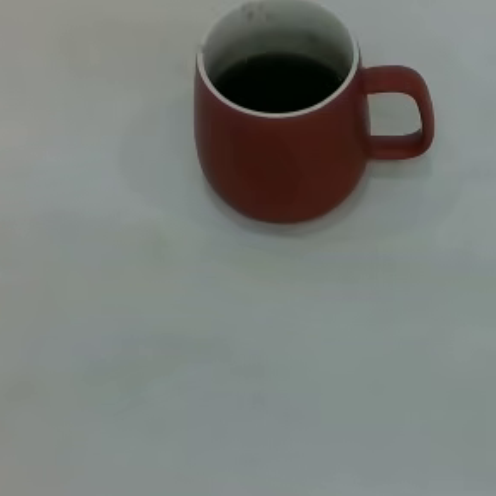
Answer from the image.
The estimated width of the red cup located at (284, 133) is 4.1 in.
Relative to the camera, the red cup located at (284, 133) sits at a depth of 19.8 in.
